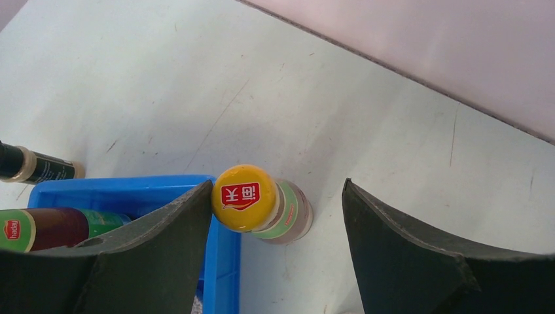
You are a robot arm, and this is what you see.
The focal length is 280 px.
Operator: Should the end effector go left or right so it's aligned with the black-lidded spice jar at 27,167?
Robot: left
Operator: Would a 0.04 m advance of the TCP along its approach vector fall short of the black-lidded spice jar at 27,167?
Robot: yes
